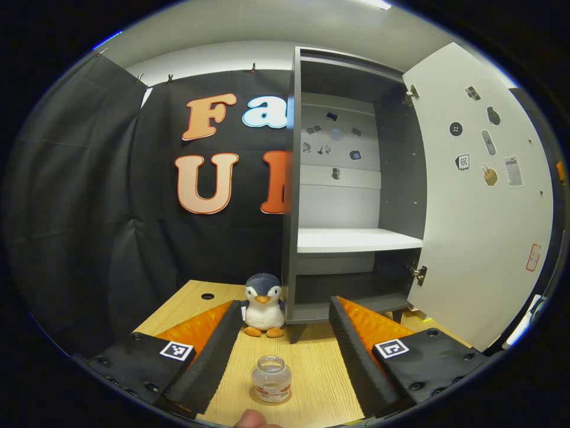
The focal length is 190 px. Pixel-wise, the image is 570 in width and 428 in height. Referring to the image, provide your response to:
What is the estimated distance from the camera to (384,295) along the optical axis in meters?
0.463

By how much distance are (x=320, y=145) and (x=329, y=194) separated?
0.213m

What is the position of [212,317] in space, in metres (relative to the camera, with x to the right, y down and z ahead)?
(-0.052, 0.083, 0.111)

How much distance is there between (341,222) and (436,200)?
36.6 cm

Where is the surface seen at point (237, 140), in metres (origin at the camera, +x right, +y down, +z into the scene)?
(-0.227, -0.394, 0.828)

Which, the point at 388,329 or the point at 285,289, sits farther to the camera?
the point at 285,289

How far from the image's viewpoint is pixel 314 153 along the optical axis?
2.191 feet

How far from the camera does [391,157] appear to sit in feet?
1.890

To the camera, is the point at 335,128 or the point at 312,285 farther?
the point at 335,128

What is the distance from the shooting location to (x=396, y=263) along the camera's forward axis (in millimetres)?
517

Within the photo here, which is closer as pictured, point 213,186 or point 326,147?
point 326,147

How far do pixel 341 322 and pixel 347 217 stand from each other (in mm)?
604

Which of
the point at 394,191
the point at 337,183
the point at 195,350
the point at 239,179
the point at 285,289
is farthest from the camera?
the point at 239,179

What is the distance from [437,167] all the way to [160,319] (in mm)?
956

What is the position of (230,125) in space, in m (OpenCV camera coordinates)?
(-0.270, -0.501, 0.831)

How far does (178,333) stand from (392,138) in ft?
2.490

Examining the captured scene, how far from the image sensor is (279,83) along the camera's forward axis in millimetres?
857

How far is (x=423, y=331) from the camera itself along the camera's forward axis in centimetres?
6.1

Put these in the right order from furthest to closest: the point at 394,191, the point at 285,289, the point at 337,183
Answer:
the point at 337,183 → the point at 394,191 → the point at 285,289

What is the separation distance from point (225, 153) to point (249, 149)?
115mm

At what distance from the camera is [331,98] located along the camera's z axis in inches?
25.41

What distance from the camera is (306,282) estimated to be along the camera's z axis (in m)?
0.594

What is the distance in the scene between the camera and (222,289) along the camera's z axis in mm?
767
